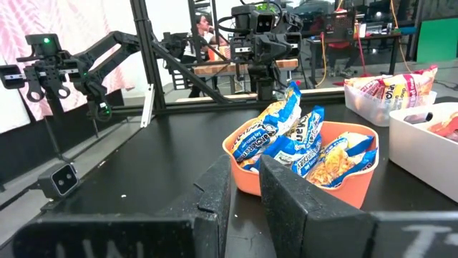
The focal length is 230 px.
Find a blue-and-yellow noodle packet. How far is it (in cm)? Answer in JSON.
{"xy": [274, 122], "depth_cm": 30.3}
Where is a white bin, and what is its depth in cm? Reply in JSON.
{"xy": [424, 153], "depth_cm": 32.3}
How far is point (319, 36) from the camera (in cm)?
400.3
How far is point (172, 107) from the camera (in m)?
0.795
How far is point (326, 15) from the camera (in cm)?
379.8
